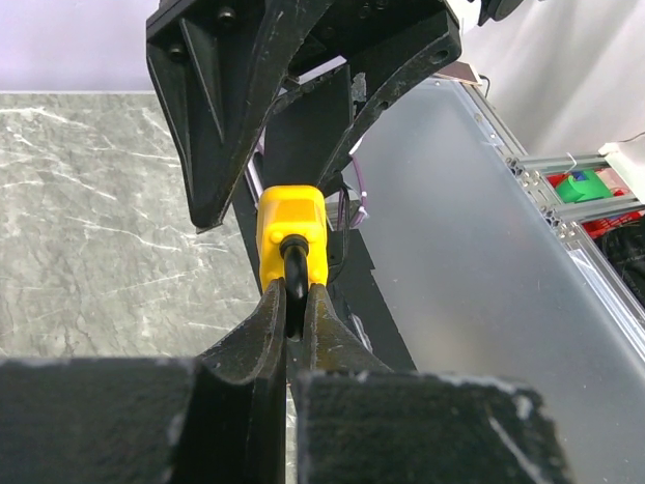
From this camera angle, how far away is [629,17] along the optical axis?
1073 mm

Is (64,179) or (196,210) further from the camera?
(64,179)

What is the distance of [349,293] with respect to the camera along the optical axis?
0.516 m

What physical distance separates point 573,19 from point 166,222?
3.703 ft

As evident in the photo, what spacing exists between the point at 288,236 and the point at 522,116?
1.358 meters

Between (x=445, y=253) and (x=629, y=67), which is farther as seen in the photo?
(x=629, y=67)

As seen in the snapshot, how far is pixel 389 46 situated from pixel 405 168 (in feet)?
1.700

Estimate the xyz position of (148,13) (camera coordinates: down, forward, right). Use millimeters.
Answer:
(-313, 550, -238)

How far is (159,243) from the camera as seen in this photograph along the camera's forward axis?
478 mm

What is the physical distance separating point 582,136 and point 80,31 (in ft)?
5.105

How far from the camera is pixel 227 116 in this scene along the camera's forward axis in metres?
0.151

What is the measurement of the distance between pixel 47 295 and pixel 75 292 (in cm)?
2.5

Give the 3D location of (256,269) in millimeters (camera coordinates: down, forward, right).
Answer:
(34, 501, -81)

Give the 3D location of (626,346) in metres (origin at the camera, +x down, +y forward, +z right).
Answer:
(0.160, 0.618, 0.466)

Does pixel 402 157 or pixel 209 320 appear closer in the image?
pixel 209 320

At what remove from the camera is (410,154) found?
70.5 cm

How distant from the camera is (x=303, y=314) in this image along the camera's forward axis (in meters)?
0.108

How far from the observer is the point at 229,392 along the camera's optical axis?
42mm

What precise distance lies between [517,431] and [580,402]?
24.92 inches

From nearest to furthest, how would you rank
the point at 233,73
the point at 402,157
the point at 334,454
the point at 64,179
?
the point at 334,454 < the point at 233,73 < the point at 64,179 < the point at 402,157

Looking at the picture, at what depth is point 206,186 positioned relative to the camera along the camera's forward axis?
15.7cm

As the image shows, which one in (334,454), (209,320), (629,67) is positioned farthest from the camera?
(629,67)

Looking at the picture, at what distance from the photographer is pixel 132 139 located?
548mm
